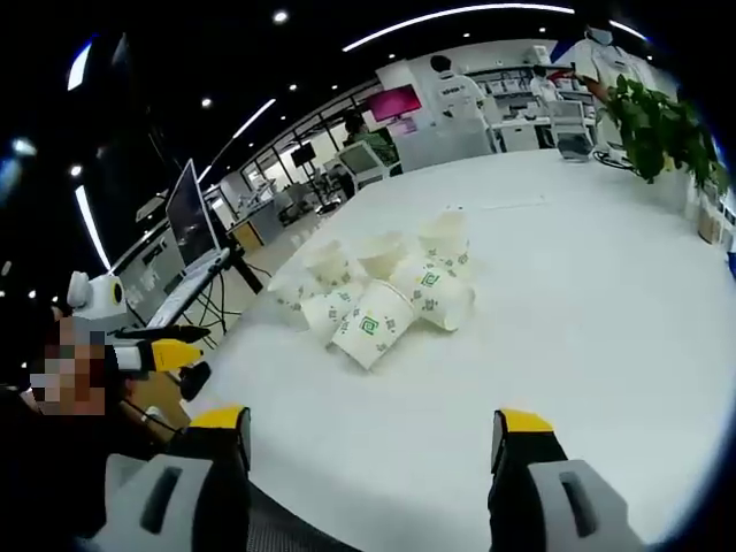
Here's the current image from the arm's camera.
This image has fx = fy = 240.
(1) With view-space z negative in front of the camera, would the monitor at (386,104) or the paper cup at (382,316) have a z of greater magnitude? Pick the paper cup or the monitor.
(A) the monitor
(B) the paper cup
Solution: A
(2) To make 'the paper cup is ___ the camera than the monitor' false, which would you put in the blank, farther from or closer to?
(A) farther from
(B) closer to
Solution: A
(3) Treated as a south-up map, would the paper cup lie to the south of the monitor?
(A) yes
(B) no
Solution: B
